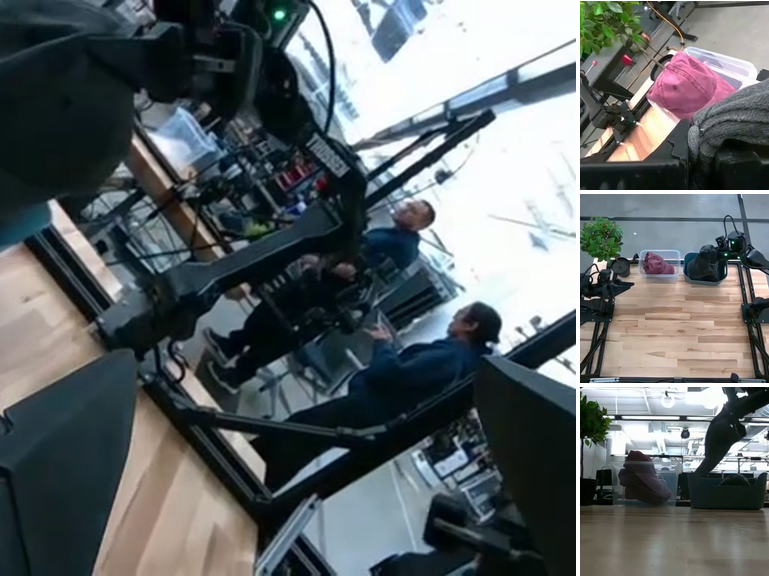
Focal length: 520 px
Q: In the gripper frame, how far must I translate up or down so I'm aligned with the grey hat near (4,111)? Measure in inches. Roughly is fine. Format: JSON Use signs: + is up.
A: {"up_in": 2}
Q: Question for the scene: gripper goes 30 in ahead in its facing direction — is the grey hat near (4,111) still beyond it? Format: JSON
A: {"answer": false}
